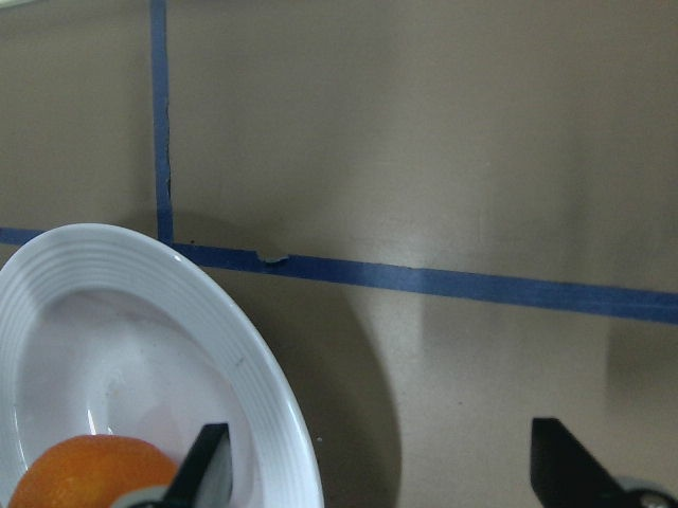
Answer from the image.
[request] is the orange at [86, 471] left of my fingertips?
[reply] yes
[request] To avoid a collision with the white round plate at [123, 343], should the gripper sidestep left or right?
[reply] right
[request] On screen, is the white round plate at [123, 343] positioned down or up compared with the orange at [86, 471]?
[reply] up
